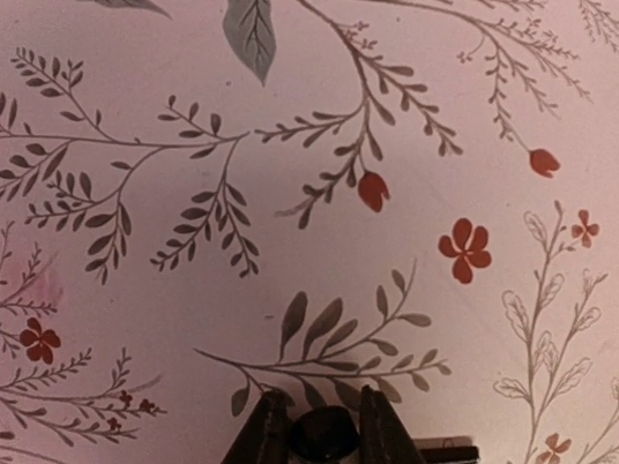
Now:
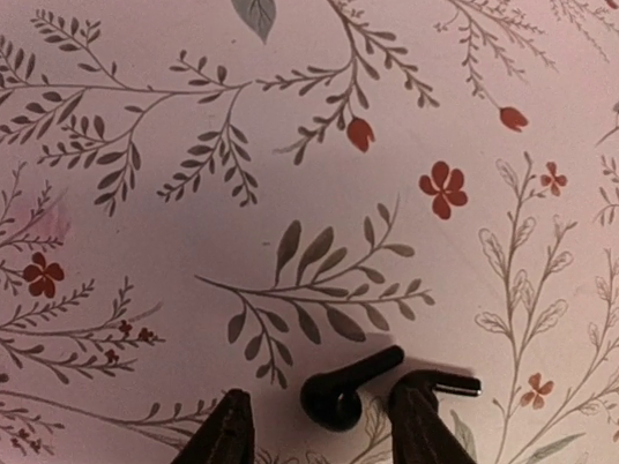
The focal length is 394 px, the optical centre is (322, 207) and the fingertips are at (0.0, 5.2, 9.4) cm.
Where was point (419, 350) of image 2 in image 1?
[433, 420]
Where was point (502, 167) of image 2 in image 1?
[531, 221]
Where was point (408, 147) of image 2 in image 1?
[426, 203]
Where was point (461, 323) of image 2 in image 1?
[478, 391]
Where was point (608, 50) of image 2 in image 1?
out of view
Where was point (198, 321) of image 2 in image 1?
[199, 394]
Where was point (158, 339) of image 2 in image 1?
[160, 411]
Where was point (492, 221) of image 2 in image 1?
[517, 281]
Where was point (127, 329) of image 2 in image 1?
[128, 399]
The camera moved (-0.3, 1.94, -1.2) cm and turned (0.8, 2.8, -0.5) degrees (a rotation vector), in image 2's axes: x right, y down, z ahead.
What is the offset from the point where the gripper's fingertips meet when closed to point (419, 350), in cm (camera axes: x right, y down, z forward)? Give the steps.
In image 1: (433, 420)
Lens distortion: too large to triangulate
Depth by eye ≈ 11.1 cm
Right of the camera ≈ 2.9 cm
Down from the camera ≈ 4.3 cm
From the fingertips = (right, down, depth) − fingertips = (2.9, 4.3, 11.1) − (0.0, 5.2, 9.4) = (2.9, -0.9, 1.7) cm
Between the fingers? no
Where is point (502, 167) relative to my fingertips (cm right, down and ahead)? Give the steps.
In image 1: (531, 221)
Lens distortion: large, but it has little effect on this depth
Corrected for the turn = (531, 221) rotated by (-0.8, -2.8, 0.5) degrees = (507, 228)
Shift in y = 228 − 167 = 61 px
Pixels from centre = 228 − 207 = 21 px
Depth = (focal length × move down − pixels from centre × move ahead) / shift = (394 × 1.94 − 21 × (-1.2)) / 61 = (764.36 − (-25.2)) / 61 = 789.56 / 61 = 12.9 cm
Right of the camera ≈ 6.4 cm
Down from the camera ≈ -1.4 cm
From the fingertips = (right, down, depth) − fingertips = (6.4, -1.4, 12.9) − (0.0, 5.2, 9.4) = (6.4, -6.6, 3.5) cm
Between the fingers? no
